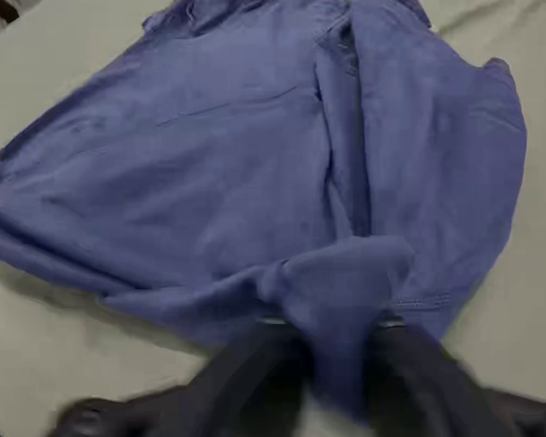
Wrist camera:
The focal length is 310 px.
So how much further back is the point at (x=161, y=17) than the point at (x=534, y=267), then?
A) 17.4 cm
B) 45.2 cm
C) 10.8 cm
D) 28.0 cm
A
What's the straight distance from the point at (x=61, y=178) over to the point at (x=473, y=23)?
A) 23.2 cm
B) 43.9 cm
B
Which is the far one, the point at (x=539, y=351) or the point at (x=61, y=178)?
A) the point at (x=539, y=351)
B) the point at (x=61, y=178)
B
